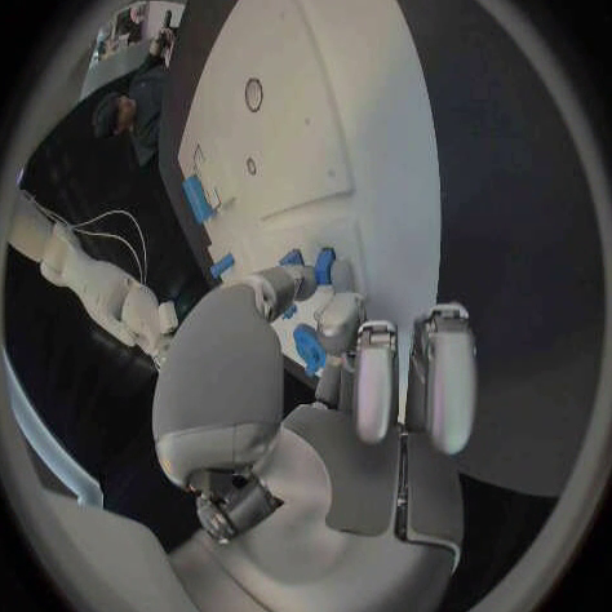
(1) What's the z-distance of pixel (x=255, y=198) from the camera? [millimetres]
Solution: Pixel (x=255, y=198) sits about 159 mm away.
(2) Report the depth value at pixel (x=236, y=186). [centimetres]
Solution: 16.8 cm.
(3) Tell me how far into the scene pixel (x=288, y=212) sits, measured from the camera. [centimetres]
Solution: Somewhere near 14.6 cm.
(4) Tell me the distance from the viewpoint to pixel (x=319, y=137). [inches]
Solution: Around 3.5 in.
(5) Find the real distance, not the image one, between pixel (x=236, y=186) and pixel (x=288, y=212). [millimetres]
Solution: ~76 mm
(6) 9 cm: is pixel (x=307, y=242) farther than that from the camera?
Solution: Yes.
